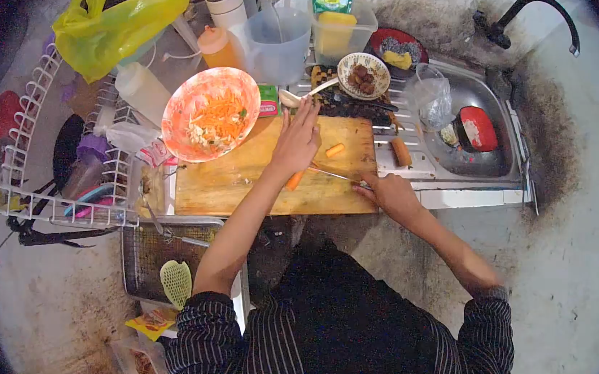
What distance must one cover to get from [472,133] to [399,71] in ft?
1.175

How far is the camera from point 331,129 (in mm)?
415

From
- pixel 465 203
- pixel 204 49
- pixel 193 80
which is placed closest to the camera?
pixel 204 49

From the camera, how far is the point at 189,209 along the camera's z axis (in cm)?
39.3

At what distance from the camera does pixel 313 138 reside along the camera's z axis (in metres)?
0.376

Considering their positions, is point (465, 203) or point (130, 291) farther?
point (130, 291)

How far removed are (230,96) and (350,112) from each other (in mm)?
246

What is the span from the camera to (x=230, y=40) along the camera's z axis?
329mm

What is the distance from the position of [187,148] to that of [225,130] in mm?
79

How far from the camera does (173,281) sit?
56.8 cm

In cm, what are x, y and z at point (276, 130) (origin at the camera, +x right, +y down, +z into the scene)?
(-4.5, -10.7, 40.9)

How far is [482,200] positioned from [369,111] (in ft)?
1.175

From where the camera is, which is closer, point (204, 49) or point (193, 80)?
point (204, 49)

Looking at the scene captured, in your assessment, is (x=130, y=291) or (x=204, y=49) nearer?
(x=204, y=49)

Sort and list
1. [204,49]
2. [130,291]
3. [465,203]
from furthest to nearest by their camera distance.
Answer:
1. [130,291]
2. [465,203]
3. [204,49]

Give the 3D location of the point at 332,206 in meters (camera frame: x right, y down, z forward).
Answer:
(0.059, 0.036, 0.396)

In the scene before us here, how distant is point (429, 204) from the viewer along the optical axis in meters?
0.418

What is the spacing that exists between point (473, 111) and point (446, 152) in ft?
0.723

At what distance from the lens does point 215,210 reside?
0.395m

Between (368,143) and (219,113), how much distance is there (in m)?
0.285

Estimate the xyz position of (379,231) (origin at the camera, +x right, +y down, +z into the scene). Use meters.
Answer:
(0.461, 0.254, 1.204)

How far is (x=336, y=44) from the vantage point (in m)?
0.417

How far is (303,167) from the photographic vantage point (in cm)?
36.5
